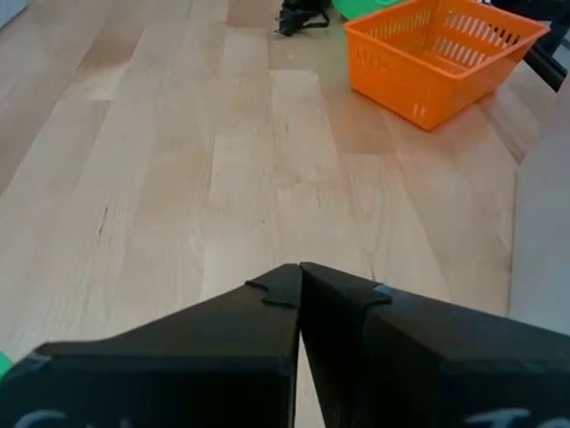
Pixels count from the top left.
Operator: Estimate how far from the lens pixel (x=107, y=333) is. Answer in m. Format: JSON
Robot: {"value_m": 0.186}
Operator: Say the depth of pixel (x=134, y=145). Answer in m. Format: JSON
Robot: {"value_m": 0.288}
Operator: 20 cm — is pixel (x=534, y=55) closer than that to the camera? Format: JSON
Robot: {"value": false}
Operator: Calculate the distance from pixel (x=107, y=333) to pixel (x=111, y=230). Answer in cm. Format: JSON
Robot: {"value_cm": 6.9}
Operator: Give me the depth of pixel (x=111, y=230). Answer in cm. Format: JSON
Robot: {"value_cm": 23.0}
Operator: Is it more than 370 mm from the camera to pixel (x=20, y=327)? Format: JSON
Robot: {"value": false}
